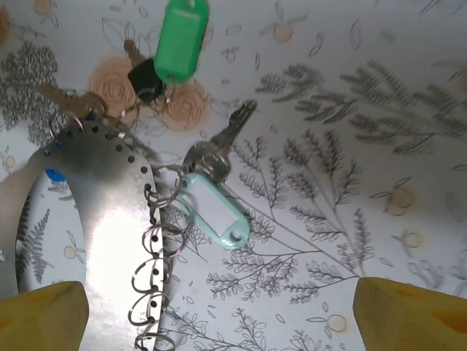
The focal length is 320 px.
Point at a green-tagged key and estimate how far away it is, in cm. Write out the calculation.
Position in the image: (186, 14)
Endpoints: (161, 32), (201, 41)
Apparent span = √((201 − 161)² + (41 − 32)²) = 41 px
True span ≈ 2.2 cm
Depth = focal length × true span ÷ apparent span = 320 × 2.2 ÷ 41 = 17.2 cm
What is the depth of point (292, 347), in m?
0.163
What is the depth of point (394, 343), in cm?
7.4
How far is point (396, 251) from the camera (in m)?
0.148
